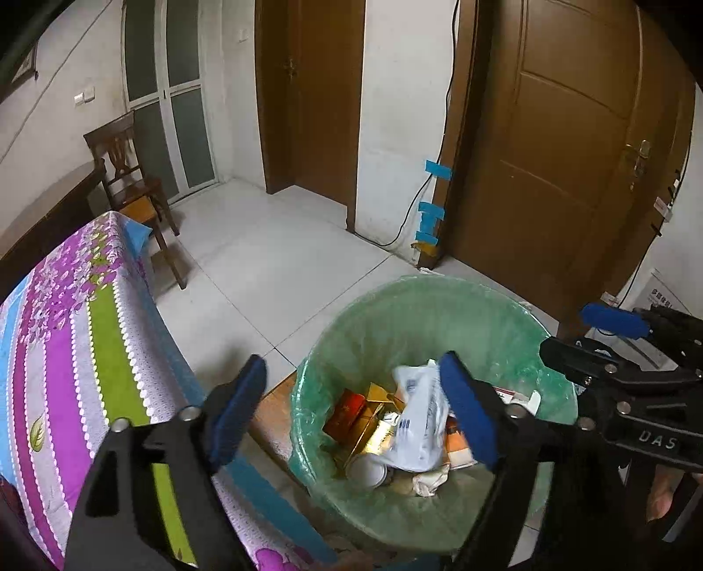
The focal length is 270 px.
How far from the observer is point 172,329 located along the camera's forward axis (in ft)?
3.379

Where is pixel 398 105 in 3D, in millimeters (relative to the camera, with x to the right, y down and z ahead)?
(187, -779, 925)

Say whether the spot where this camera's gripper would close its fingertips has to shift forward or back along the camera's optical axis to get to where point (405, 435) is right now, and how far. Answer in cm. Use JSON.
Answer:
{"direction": "forward", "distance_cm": 9.6}

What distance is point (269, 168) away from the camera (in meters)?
1.793

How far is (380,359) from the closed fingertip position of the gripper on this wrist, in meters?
0.159

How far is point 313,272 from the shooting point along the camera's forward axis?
132.9cm

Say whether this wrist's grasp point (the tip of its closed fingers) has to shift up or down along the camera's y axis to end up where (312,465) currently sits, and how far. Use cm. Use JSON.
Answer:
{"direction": "down", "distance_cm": 7.4}

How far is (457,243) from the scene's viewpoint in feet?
4.452

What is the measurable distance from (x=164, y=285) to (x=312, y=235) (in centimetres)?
91.0

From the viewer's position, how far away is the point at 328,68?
1194mm

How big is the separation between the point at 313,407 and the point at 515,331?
0.692 feet

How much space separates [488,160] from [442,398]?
113.8 centimetres

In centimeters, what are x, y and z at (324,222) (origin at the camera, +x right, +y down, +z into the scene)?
(-18.4, -43.3, 165.1)

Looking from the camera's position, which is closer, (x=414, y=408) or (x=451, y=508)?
(x=451, y=508)

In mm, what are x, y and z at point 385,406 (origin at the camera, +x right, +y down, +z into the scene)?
(33, 123, 267)

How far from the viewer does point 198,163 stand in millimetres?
1892

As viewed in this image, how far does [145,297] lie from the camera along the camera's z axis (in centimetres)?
26.8

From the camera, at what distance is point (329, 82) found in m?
1.258

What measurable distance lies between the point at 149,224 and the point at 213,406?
1262 millimetres

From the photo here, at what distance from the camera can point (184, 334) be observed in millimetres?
1021

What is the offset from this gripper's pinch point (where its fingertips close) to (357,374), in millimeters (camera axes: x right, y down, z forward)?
(4, 51, 137)

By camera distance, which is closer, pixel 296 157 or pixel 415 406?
pixel 415 406

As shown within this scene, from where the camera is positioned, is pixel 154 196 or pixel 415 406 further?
pixel 154 196

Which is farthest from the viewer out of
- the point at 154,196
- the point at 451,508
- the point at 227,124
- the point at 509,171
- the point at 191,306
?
the point at 227,124

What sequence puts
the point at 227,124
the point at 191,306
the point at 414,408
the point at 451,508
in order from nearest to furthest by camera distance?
the point at 451,508
the point at 414,408
the point at 191,306
the point at 227,124

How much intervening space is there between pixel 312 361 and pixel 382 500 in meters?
0.138

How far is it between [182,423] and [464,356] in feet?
0.959
